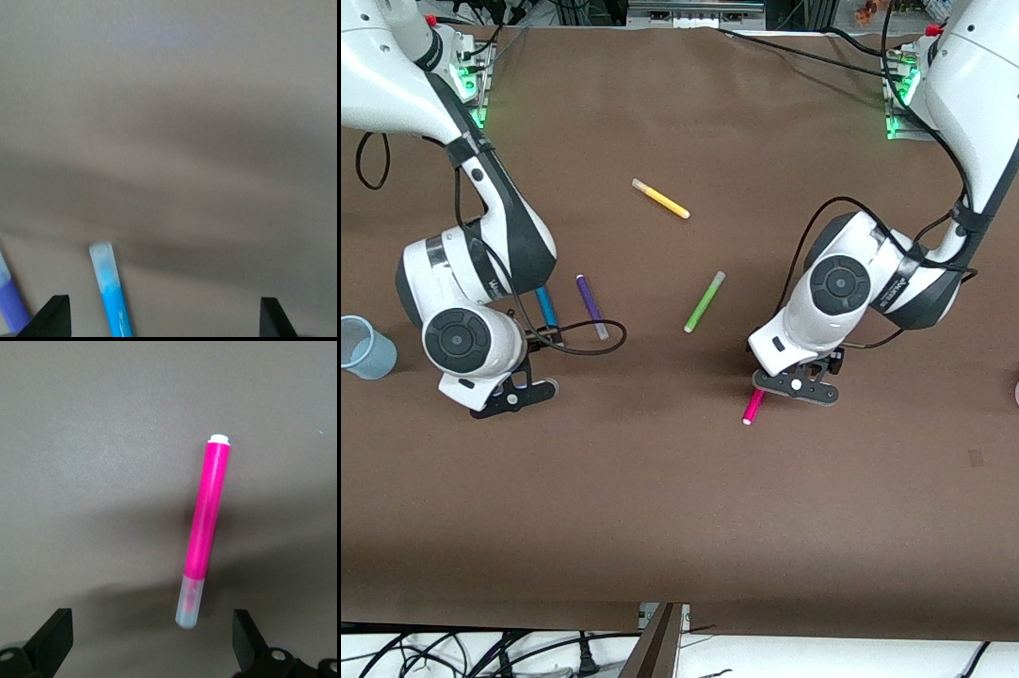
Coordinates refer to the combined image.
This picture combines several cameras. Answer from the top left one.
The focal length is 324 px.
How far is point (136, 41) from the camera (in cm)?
17.6
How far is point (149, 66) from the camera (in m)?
0.181
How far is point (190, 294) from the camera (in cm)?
24.7
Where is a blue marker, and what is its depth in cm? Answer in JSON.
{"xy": [115, 312], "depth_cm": 24.1}
